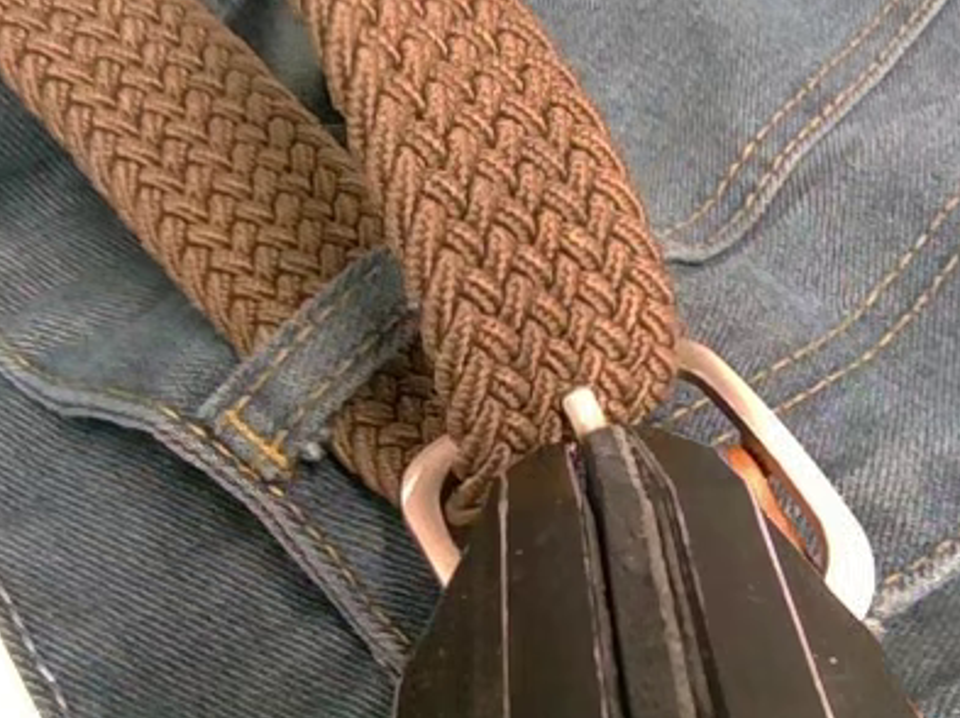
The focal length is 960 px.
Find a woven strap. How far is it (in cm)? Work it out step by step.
Location: (536, 274)
Endpoints: (364, 172), (579, 92)
Apparent size = sqrt((579 - 364)**2 + (172 - 92)**2) = 229 px
Actual size ~ 2.5 cm
Depth = focal length * actual size / apparent size = 960 * 2.5 / 229 = 10.5 cm
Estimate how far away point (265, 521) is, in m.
0.119
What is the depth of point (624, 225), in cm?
10.1
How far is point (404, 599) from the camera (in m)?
0.115
